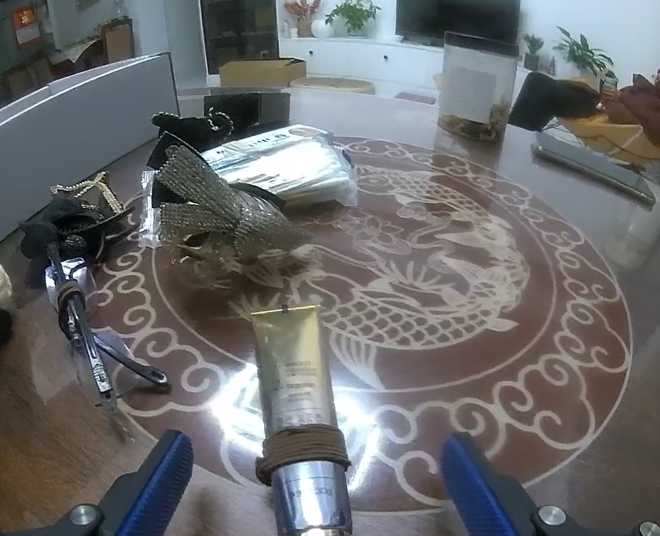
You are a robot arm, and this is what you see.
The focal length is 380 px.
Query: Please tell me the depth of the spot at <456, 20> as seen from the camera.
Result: 2.344m
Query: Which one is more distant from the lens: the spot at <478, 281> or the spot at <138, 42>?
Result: The spot at <138, 42>
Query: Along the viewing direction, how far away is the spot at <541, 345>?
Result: 0.171m
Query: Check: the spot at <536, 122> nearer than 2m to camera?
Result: Yep
